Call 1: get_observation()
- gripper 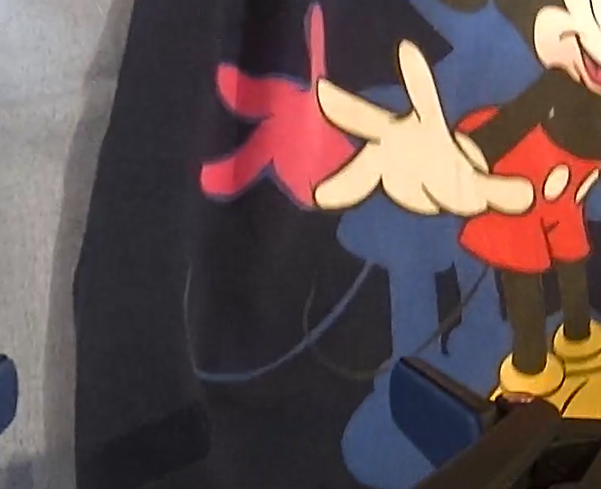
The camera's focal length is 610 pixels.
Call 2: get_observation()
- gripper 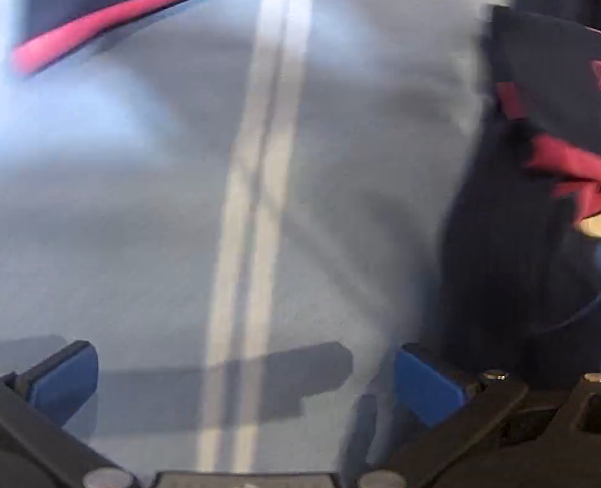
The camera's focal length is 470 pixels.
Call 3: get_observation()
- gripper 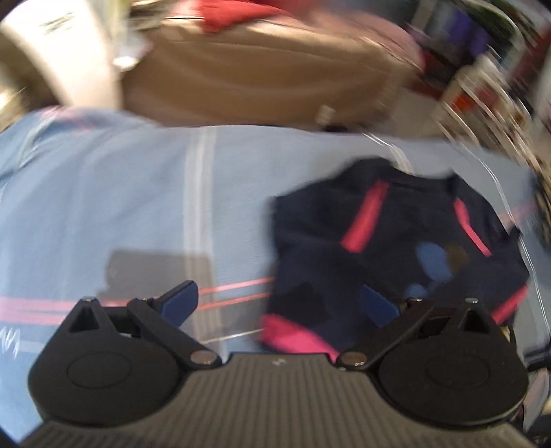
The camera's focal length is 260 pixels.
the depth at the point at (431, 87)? 2.092 m or so.
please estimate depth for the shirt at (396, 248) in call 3 0.279 m or so.
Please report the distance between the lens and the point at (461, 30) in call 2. 0.233 m, roughly.
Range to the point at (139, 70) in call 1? Close to 0.217 m.
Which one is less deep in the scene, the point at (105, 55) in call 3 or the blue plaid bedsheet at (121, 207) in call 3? The blue plaid bedsheet at (121, 207) in call 3, I think.
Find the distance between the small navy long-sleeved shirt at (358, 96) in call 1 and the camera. I'd estimate 0.252 m.
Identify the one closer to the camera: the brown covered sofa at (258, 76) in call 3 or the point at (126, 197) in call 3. The point at (126, 197) in call 3, by the look of it.
